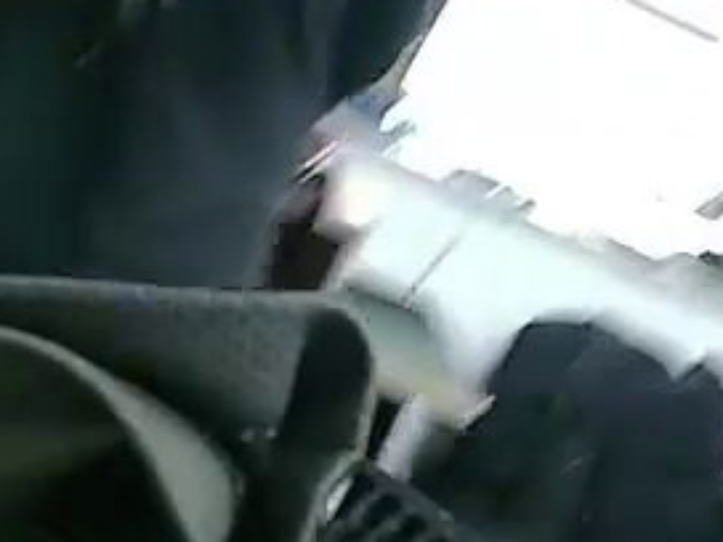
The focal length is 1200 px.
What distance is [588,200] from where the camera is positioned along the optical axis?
246.7 centimetres

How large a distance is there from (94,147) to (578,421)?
1.52 meters

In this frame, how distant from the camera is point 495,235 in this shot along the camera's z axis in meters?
2.48

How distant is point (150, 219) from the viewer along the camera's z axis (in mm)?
675

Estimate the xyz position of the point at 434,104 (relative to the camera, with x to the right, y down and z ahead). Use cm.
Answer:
(14.8, -33.8, 244.1)

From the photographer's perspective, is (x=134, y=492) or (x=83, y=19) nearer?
(x=134, y=492)

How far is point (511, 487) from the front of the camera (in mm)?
2047

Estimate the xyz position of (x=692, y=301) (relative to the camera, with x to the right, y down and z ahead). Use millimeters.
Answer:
(682, 63, 2508)

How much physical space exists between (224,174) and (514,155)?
1.82 metres

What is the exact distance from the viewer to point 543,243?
2.48 m

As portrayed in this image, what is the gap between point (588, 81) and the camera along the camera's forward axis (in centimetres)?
242.8

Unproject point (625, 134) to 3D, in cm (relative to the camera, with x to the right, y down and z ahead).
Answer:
(53.3, -27.7, 244.5)

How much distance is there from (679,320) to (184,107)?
6.616 feet

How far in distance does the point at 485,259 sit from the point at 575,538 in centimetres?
67.7

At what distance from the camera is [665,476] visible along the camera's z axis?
6.587 feet

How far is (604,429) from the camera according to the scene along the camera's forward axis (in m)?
2.03

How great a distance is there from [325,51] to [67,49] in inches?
5.71

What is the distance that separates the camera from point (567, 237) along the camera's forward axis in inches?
97.62

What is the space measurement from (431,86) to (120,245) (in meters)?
1.82
